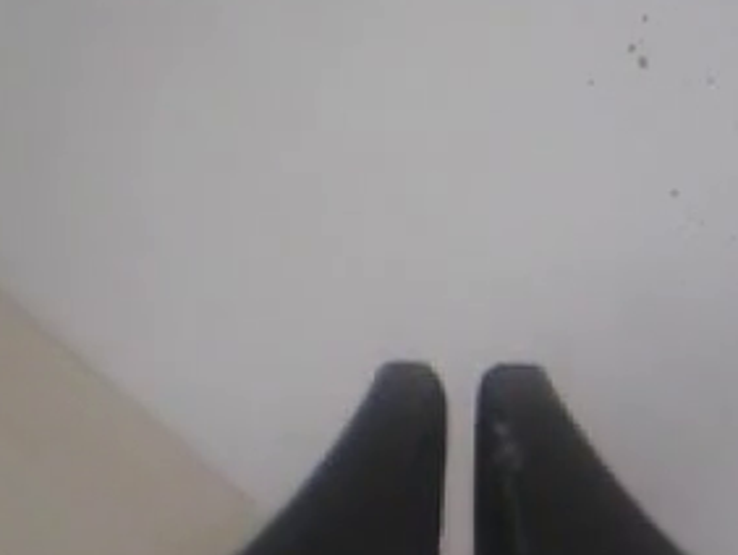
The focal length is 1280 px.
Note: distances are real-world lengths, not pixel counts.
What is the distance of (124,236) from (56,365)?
75 mm

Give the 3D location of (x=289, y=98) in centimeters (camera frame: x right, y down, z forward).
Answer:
(-4.0, -8.9, 63.8)

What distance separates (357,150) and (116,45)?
12.8 centimetres

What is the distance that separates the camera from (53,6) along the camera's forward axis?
2.079ft

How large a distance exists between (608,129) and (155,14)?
229 mm

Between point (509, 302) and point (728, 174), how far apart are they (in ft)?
0.422

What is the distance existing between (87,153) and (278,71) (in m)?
0.105

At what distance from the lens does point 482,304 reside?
0.661 m

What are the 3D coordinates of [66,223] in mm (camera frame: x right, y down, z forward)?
(-152, -28, 671)

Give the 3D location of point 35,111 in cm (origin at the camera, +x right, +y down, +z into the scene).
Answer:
(-16.4, -8.3, 65.2)

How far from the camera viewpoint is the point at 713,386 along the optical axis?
2.165 feet

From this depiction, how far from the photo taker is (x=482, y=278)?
657 mm

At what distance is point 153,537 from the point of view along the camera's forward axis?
24.48 inches

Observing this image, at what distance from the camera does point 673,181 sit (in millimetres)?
628

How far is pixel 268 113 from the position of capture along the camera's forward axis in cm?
64.1

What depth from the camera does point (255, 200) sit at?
0.656m

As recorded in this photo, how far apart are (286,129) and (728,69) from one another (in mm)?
220

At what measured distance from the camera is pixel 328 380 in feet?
2.248
